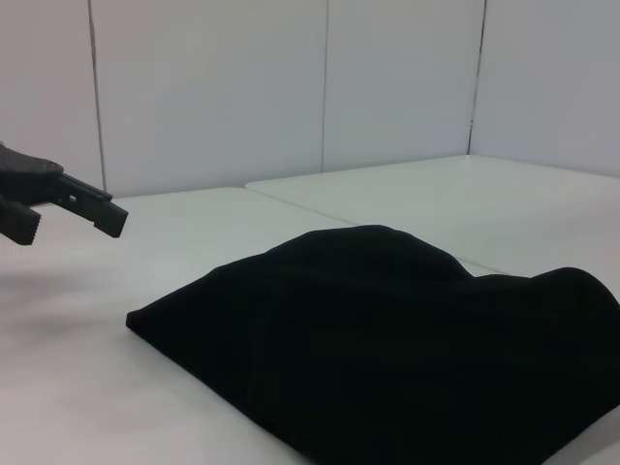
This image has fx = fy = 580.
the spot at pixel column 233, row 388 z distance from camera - 35.1 centimeters.
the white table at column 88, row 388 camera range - 35.5 centimeters.
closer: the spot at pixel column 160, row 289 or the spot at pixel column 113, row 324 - The spot at pixel column 113, row 324.
